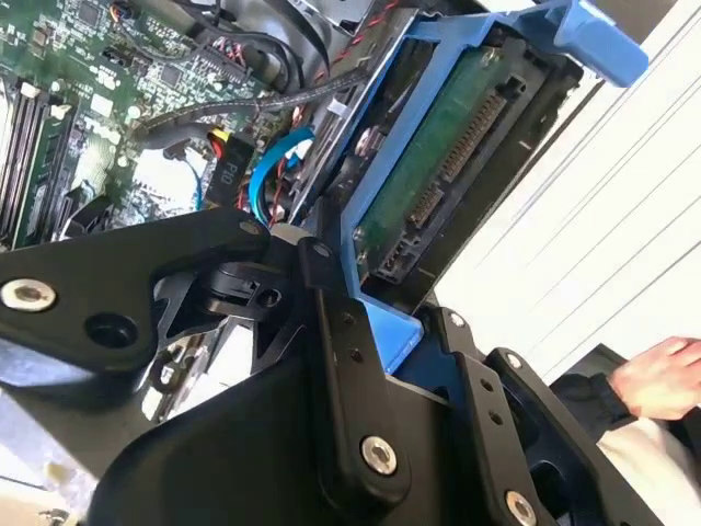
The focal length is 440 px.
**Question:** I want to know how far the spot at 426,124 is from the camera. A rough figure will do. Answer in a sentence.
**Answer:** From the lens, the spot at 426,124 is about 128mm away.

**Question:** checking depth order, the spot at 238,316 or the spot at 111,96 nearer the camera? Answer in a sentence.
**Answer:** Between the spot at 238,316 and the spot at 111,96, the one more in the foreground is the spot at 238,316.

**Question:** Less than 100mm between the lens and the spot at 392,199? (yes/no)
**Answer:** no

**Question:** The spot at 172,313 or the spot at 501,229, farther from camera? Answer in a sentence.
**Answer:** In terms of distance to the camera, between the spot at 172,313 and the spot at 501,229 the larger belongs to the spot at 501,229.

**Question:** Distance of the spot at 524,217 from the lens? A rough figure will do. Answer in a sentence.
**Answer:** Along the camera's viewing axis, the spot at 524,217 is 377mm out.

**Question:** Tell me the distance between the spot at 238,316 and the spot at 524,217. A rough figure will do. Answer in a sentence.
**Answer:** The real-world distance between the spot at 238,316 and the spot at 524,217 is approximately 329mm.

